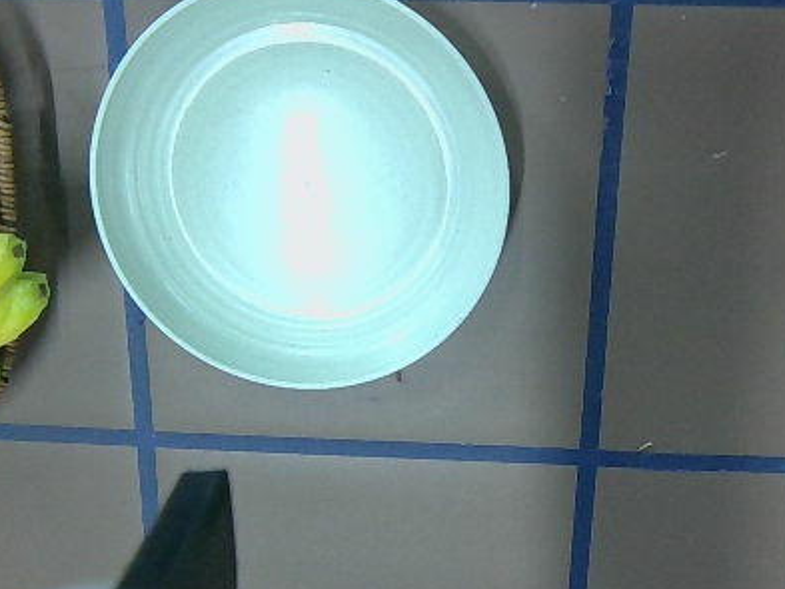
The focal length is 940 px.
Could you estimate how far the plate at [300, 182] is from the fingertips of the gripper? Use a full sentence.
The plate is located 31.5 centimeters from the end effector's fingertips.
